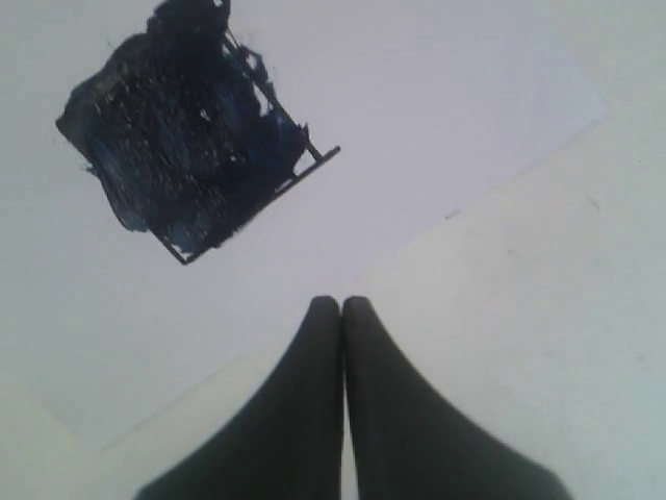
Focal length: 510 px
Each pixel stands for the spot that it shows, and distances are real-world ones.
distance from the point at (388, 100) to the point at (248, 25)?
Best guess: 2.5 in.
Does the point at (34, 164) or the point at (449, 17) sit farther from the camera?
I'd go with the point at (34, 164).
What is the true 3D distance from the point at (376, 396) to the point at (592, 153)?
I'd say 6.6 in.
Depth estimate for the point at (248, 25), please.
Roughly 8.2 in.
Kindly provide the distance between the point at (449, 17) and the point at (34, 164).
Roughly 7.4 in in a straight line.
